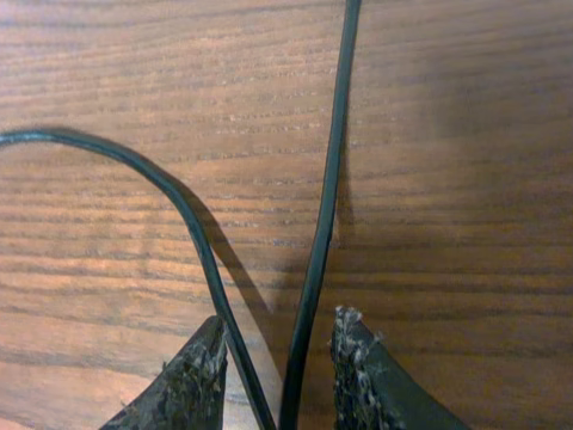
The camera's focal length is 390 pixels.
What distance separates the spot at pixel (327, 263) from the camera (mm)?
Relative to the camera, the spot at pixel (327, 263) sits at a depth of 129 mm.
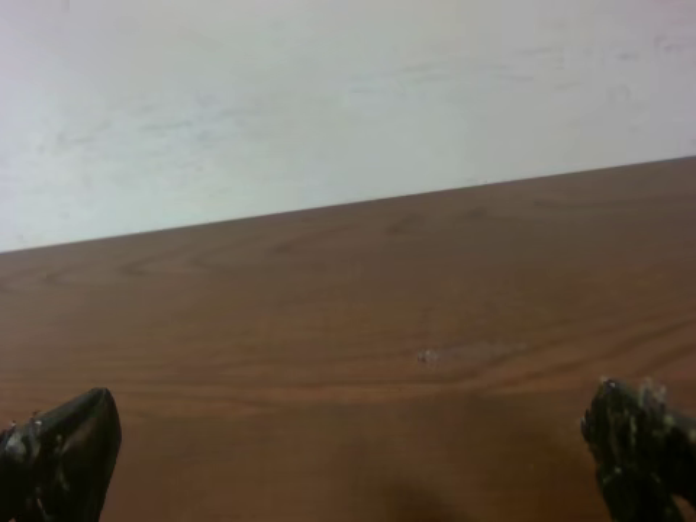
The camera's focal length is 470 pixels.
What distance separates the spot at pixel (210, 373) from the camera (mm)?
Relative to the camera, the spot at pixel (210, 373) sits at a depth of 377 mm.
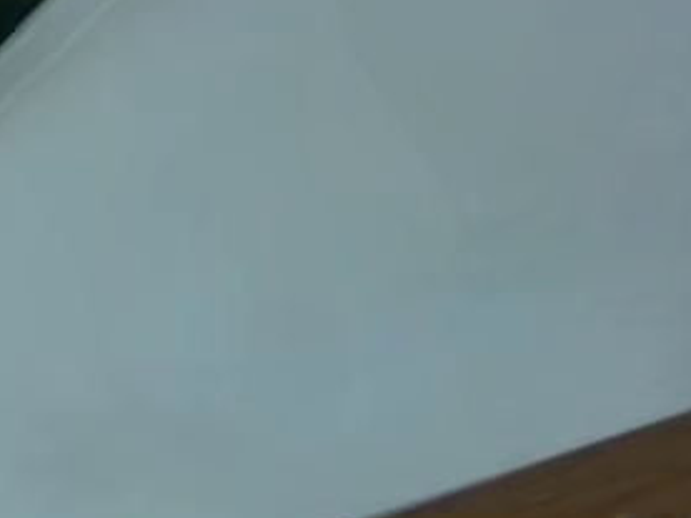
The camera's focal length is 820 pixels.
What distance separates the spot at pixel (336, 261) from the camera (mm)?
Relative to the camera, the spot at pixel (336, 261) sits at a depth of 464 mm.
